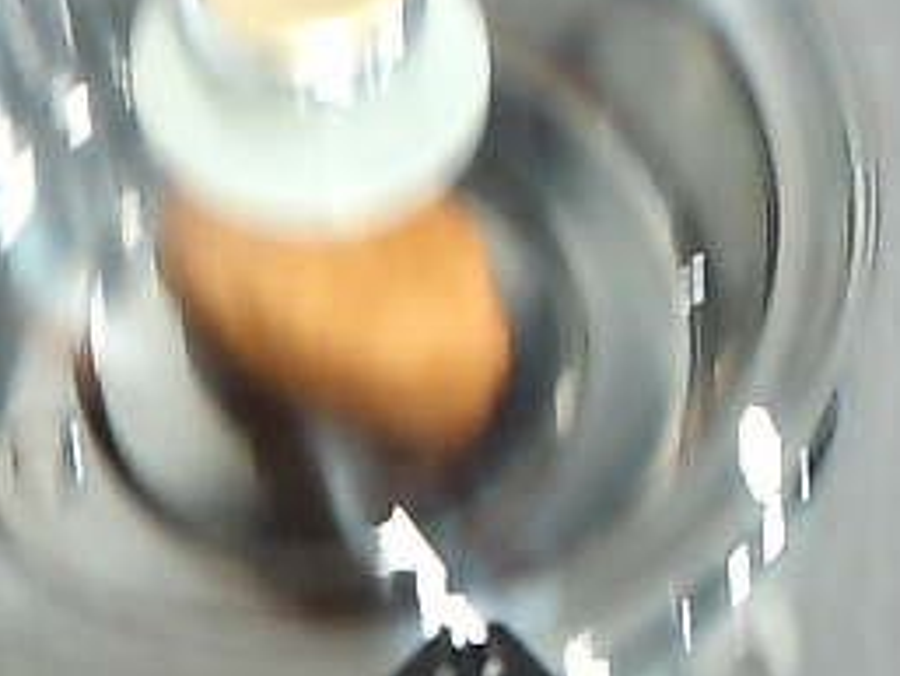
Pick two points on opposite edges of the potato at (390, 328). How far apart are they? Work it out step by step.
True size ≈ 7.7 cm
Edges: (192, 326), (508, 330)
Apparent size = √((508 - 192)² + (330 - 326)²) = 316 px
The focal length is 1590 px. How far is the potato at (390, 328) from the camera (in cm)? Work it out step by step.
Distance from the camera = focal length · true size / apparent size = 1590 · 7.7 / 316 = 38.7 cm
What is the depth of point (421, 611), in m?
0.416
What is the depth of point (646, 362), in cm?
42.3
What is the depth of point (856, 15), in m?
0.533
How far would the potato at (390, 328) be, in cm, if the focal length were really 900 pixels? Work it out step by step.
Distance from the camera = focal length · true size / apparent size = 900 · 7.7 / 316 = 21.9 cm
